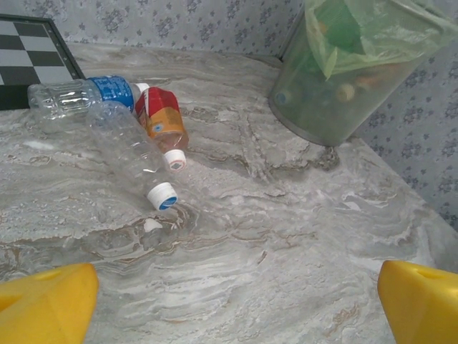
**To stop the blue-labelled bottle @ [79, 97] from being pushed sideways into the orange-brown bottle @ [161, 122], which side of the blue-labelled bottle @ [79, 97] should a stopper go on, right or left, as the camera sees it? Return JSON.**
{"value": "right"}

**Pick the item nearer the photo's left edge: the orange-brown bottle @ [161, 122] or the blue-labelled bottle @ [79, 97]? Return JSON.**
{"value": "the blue-labelled bottle"}

